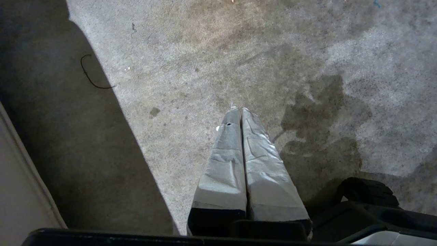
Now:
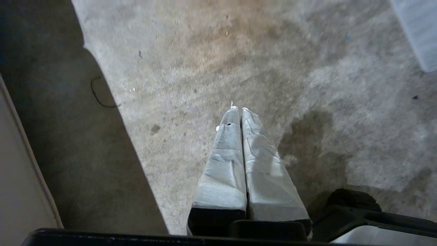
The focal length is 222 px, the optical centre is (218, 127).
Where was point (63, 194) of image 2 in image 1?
[63, 179]
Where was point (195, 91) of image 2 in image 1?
[197, 70]
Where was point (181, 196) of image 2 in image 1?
[184, 182]
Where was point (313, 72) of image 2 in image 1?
[332, 47]
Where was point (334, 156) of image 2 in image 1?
[348, 141]
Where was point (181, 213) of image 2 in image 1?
[184, 199]
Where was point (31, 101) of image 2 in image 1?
[18, 82]
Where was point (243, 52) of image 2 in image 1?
[251, 24]
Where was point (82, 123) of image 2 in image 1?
[76, 106]
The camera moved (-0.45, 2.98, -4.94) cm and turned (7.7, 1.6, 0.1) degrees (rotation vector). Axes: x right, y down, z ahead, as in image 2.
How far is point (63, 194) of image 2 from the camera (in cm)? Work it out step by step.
In image 1: (63, 179)
Lens distortion: small
Without the rotation = (63, 179) rotated by (-7.7, -1.6, -0.1) degrees = (47, 213)
Disparity in y = 213 - 194 = 19 px
Pixels from centre = 213 - 127 = 86 px
Depth = (focal length * move down - pixels from centre * move ahead) / disparity = (222 * 2.98 - 86 * (-4.94)) / 19 = (661.56 - (-424.84)) / 19 = 1086.4 / 19 = 57.2 cm
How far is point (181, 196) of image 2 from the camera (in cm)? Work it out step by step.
In image 1: (184, 182)
Lens distortion: small
Without the rotation = (184, 182) rotated by (-7.7, -1.6, -0.1) degrees = (176, 215)
Disparity in y = 215 - 196 = 19 px
Pixels from centre = 215 - 127 = 88 px
Depth = (focal length * move down - pixels from centre * move ahead) / disparity = (222 * 2.98 - 88 * (-4.94)) / 19 = (661.56 - (-434.72)) / 19 = 1096.28 / 19 = 57.7 cm
